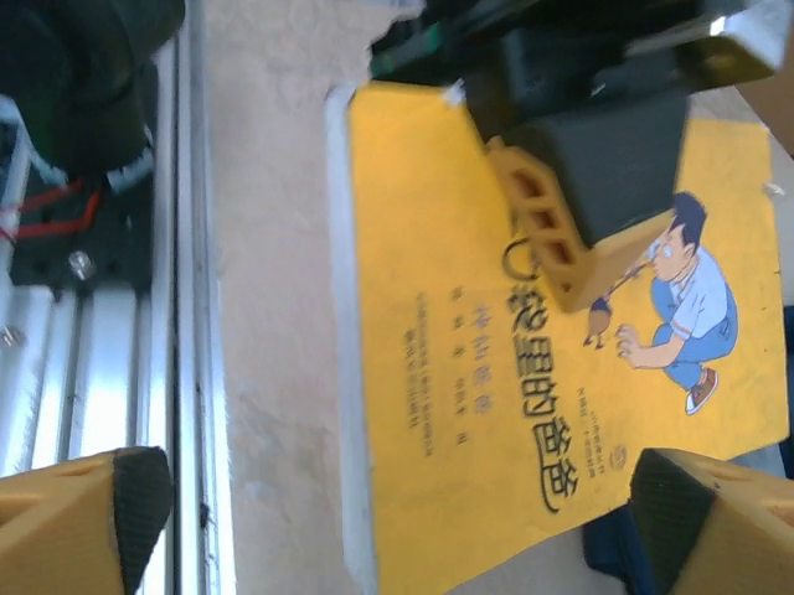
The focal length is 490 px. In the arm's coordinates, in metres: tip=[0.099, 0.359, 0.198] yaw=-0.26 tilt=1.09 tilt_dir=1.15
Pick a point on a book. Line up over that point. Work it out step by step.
Book: pixel (500, 414)
Going straight down, the gripper lands at: (298, 571)
Error right in the image ≈ 0.038 m
Error up in the image ≈ 0.029 m
Image right, in the arm's axes = (cos(yaw), sin(yaw)) = (cos(-0.26), sin(-0.26)) = (0.966, -0.257)
Image up, in the arm's axes = (-sin(yaw), cos(yaw)) = (0.257, 0.966)
Move = error right × image right + error up × image up = 0.038 × (0.966, -0.257) + 0.029 × (0.257, 0.966) = (0.044, 0.018) m
Target = tip + move = (0.099, 0.359) + (0.044, 0.018) = (0.143, 0.377) m
Distance to move = √(0.044² + 0.018²) = 0.048 m
Lined up before moving (within 0.02 m)? 0.048 ≥ 0.02, so no
